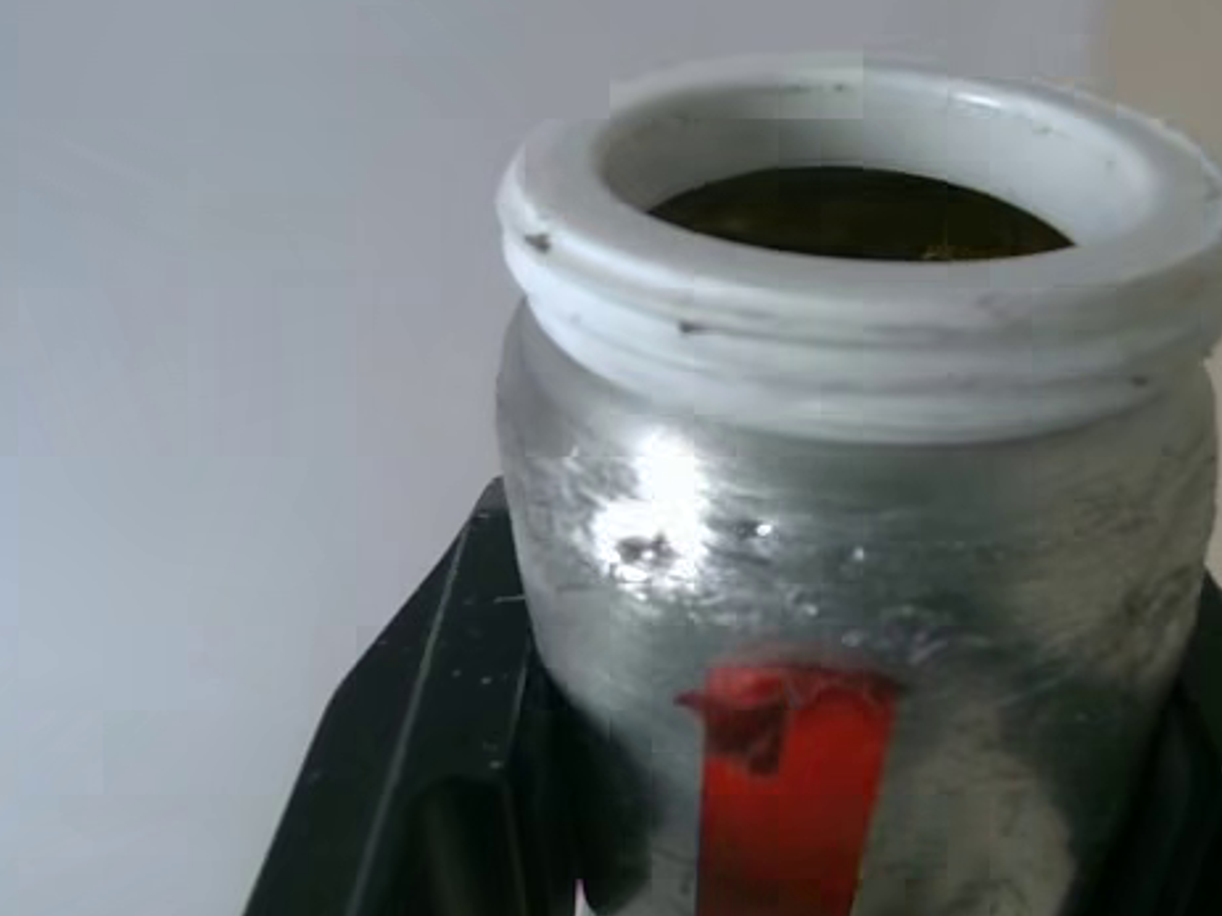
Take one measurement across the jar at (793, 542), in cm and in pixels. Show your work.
Real size ~ 4.1 cm
Endpoints: (515, 542), (1207, 542)
Size in the image = 1207 - 515 = 692 px
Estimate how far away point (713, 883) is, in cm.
6.3
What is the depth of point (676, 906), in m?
0.066
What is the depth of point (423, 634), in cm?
6.8
